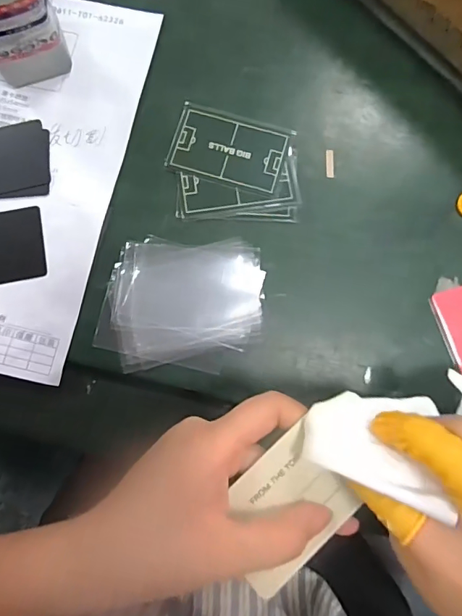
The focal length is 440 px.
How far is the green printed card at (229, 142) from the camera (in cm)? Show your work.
Edge pixels: (174, 133), (283, 166)
Actual size: about 8.5 cm
Size in the image = sqrt((283 - 174)^2 + (166 - 133)^2) = 114 px
Depth = focal length * actual size / size in the image = 440 * 8.5 / 114 = 32.8 cm
